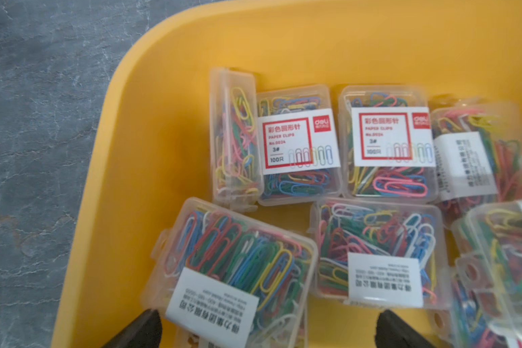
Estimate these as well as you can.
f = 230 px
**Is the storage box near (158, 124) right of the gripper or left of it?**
Left

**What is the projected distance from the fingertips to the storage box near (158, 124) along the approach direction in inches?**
Approx. 2.4 inches

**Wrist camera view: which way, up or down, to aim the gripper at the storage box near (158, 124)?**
Up

